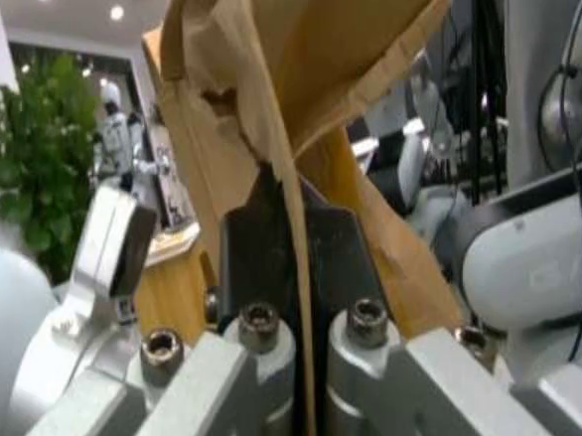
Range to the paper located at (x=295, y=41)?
13.9 centimetres.
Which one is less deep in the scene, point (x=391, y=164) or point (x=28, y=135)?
Point (x=391, y=164).
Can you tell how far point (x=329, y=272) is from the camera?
10.6 centimetres.
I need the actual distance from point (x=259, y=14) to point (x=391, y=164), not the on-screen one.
197.1 centimetres.
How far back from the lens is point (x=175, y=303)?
198.8 centimetres.
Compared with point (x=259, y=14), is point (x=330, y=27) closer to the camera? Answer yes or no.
No.
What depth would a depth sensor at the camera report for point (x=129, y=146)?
331.0 centimetres.
